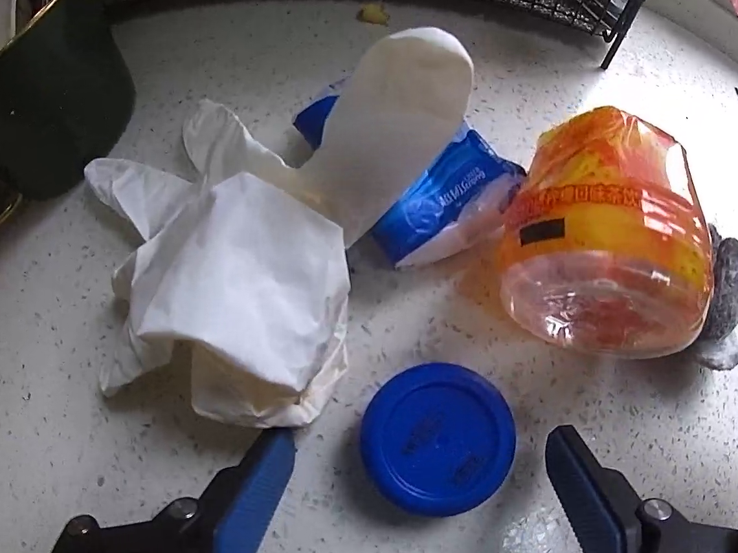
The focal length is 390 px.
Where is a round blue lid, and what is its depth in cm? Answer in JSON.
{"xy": [437, 431], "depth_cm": 11.2}
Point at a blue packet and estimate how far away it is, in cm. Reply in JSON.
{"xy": [456, 204], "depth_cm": 12.4}
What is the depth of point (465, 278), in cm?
14.2
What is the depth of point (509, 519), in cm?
12.1
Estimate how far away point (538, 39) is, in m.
0.184
